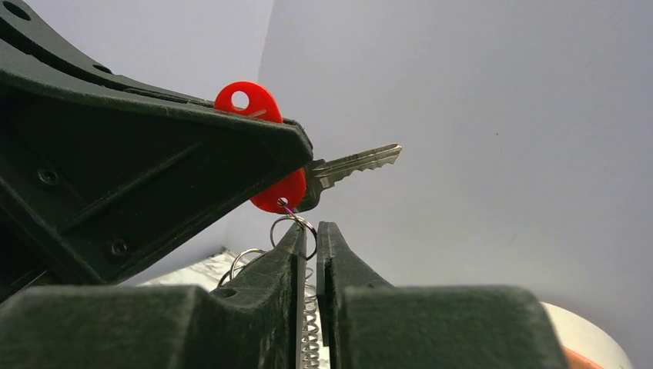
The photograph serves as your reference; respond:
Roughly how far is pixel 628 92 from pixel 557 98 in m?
0.090

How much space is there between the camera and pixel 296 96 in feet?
2.526

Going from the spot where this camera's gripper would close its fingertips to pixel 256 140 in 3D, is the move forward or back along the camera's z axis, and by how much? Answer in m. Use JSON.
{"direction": "back", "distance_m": 0.043}

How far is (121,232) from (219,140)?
0.046m

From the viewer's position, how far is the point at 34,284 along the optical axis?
98 millimetres

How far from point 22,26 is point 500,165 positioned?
63.5 centimetres

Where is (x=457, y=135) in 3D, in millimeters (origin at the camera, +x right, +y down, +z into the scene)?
(239, -95, 621)

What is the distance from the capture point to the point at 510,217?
59.9 centimetres

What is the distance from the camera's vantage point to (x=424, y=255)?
0.684 meters

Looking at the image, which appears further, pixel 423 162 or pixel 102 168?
pixel 423 162

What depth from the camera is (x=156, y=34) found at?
0.576 m

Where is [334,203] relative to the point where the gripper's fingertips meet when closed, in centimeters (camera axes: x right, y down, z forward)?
(2.0, 2.0, 61.7)

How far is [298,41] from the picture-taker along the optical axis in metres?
0.749

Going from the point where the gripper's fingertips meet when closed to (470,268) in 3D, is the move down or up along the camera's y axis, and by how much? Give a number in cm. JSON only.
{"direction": "down", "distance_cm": 14.1}

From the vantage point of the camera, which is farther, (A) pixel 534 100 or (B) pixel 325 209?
(B) pixel 325 209

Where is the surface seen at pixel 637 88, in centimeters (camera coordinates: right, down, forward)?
(46.2, -14.8, 49.5)

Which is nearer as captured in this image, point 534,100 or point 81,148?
point 81,148

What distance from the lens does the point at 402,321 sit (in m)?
0.032

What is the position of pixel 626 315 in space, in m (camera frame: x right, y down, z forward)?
(0.488, 0.212, 0.542)

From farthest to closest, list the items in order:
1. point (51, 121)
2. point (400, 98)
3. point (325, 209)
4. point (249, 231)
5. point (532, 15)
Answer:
point (249, 231) → point (325, 209) → point (400, 98) → point (532, 15) → point (51, 121)

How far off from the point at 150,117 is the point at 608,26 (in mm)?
660

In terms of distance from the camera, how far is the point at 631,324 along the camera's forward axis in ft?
1.775

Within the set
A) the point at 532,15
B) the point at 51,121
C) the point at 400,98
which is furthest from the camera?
the point at 400,98

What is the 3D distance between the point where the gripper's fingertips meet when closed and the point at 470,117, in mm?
548

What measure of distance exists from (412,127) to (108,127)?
0.613 metres

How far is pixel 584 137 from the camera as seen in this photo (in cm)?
53.2

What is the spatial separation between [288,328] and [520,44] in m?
0.643
